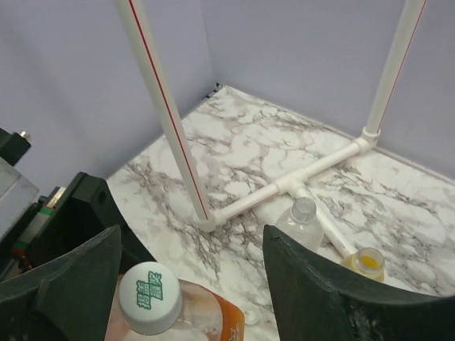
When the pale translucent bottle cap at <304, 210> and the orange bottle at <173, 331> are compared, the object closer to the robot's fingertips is the orange bottle.
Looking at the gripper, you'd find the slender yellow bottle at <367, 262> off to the right in this shot.
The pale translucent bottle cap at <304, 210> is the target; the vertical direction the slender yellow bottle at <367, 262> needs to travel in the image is up.
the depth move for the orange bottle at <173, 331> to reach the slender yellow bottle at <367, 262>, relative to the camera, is farther
